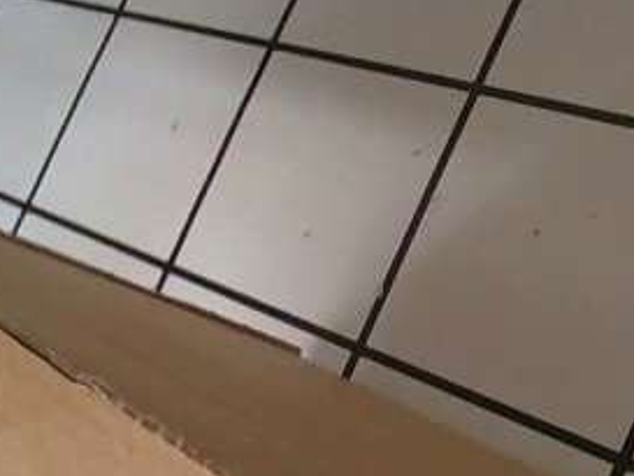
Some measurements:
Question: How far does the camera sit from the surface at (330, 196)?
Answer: 34.5 centimetres.

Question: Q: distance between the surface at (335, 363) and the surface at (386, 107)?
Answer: 9.7 centimetres.

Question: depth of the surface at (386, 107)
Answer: 34.6 centimetres.

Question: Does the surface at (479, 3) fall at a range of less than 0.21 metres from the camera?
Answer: No.

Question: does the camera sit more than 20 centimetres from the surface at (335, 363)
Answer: Yes.

